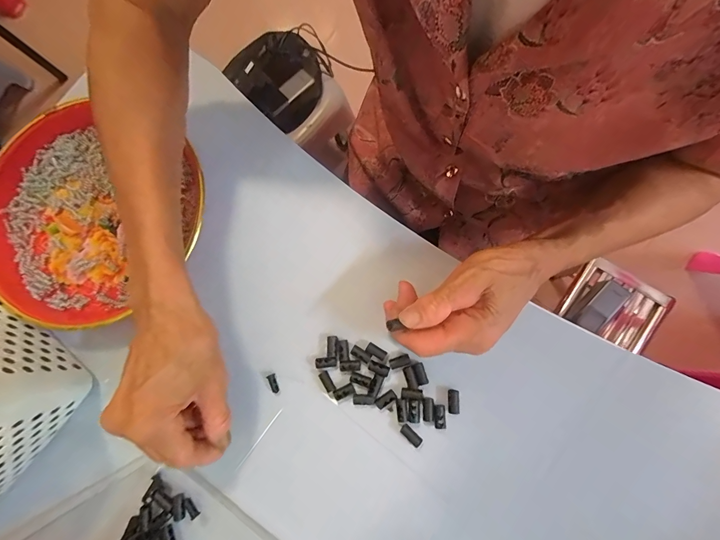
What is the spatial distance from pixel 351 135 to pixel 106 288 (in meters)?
0.348

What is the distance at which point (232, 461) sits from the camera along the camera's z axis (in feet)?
0.939

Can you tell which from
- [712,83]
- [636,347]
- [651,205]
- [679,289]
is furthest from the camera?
[679,289]

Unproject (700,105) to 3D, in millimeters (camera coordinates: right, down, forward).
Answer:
(181, -87, 179)

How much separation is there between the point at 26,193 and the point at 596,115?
503 millimetres

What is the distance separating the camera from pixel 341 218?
34.9cm

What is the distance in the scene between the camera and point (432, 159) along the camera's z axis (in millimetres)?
368

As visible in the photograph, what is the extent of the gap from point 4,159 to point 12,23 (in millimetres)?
1852

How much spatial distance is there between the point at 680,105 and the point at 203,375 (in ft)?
1.084

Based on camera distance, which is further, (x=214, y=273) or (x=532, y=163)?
(x=214, y=273)

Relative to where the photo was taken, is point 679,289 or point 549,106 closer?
point 549,106

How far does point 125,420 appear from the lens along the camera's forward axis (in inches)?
8.16

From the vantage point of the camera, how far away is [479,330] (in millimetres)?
227

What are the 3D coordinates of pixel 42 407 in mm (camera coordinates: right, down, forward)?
(-249, 108, 264)

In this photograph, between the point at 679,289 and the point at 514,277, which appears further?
the point at 679,289

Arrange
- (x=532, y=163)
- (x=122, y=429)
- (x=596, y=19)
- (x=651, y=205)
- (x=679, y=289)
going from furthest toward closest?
(x=679, y=289) → (x=651, y=205) → (x=532, y=163) → (x=122, y=429) → (x=596, y=19)

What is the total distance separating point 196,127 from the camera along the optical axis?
0.327 m

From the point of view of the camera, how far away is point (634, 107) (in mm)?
196

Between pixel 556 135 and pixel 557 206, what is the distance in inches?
6.20

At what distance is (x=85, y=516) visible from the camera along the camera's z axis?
0.287 meters

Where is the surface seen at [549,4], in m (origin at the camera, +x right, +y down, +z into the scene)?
(0.097, -0.137, 0.173)

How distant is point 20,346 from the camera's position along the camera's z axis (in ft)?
0.911

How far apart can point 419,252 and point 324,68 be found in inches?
27.81
